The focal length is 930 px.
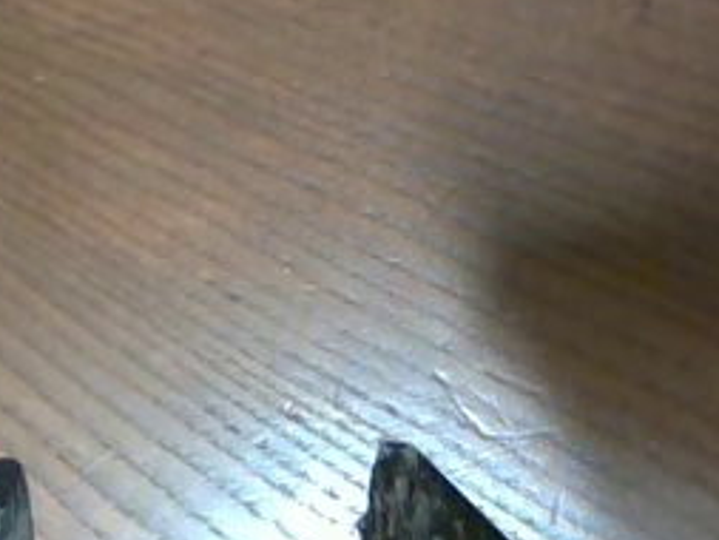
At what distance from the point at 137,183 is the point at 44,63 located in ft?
0.121

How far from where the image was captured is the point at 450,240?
15.7 centimetres

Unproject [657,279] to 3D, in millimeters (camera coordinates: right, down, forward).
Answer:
(43, 1, 147)

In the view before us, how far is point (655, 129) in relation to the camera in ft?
0.486

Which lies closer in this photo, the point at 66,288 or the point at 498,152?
the point at 498,152

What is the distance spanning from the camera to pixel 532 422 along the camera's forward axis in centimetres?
15.2

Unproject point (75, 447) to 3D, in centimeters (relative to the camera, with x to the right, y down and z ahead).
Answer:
(-5.7, 3.6, 18.0)

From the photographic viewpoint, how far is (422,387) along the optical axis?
6.21 inches

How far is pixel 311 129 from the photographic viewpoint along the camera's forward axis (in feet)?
0.545

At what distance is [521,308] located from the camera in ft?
0.503

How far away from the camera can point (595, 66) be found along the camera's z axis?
151 mm

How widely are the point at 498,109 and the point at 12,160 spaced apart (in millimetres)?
102

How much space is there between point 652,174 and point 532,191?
0.056 ft

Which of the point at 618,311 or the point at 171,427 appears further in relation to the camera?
the point at 171,427

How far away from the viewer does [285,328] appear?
166mm

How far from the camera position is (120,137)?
0.180 metres

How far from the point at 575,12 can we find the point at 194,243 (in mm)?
77

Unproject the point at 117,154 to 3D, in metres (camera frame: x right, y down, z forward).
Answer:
(-0.048, -0.023, 0.180)

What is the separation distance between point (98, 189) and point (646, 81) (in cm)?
10.1

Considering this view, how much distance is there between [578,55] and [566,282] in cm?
3.6

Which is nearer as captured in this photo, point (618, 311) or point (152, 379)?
point (618, 311)
